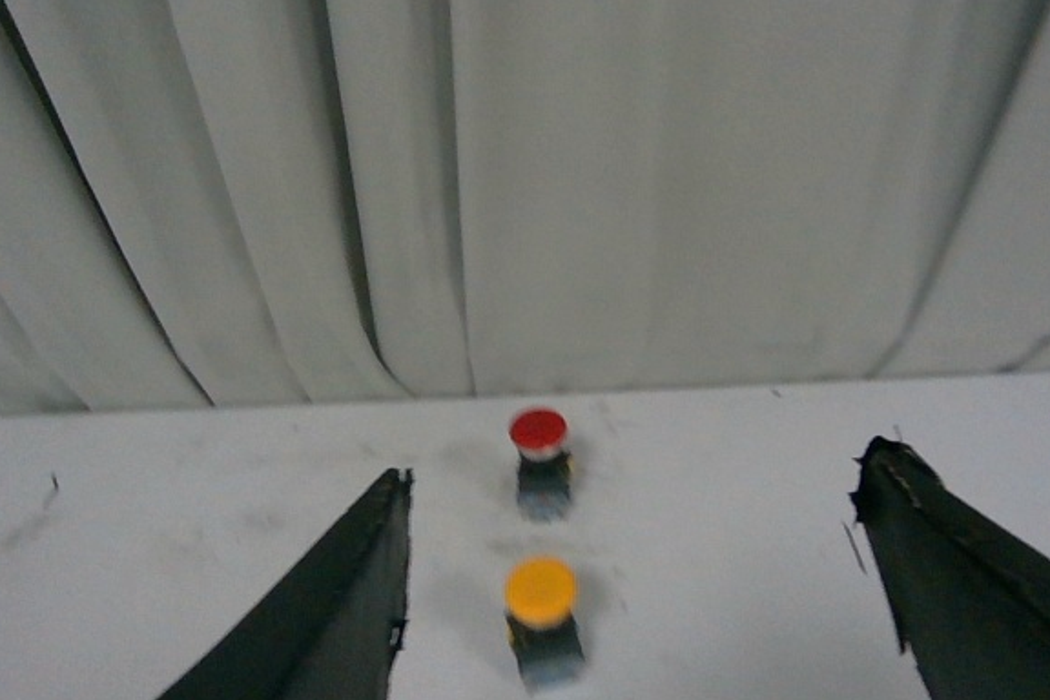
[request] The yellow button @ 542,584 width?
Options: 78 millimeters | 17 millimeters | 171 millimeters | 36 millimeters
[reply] 36 millimeters
